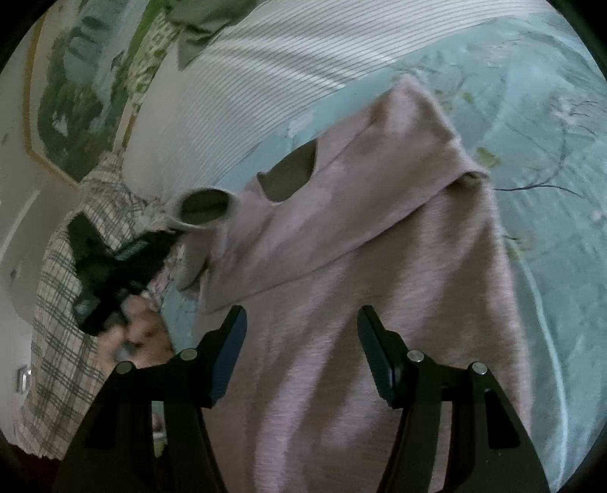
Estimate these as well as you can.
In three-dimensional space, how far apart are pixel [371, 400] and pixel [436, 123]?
26.3 cm
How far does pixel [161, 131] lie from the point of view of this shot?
48.5 cm
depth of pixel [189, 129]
47.4 cm
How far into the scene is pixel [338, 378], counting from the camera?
15.9 cm
